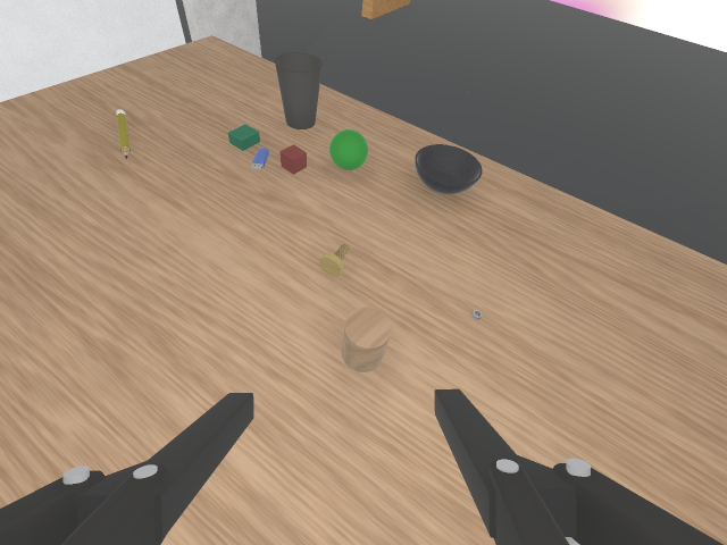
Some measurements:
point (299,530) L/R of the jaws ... Left.
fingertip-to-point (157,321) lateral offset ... Left 200 mm.
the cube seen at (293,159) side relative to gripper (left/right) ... Left.
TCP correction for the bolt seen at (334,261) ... Left 27 mm and up 56 mm.
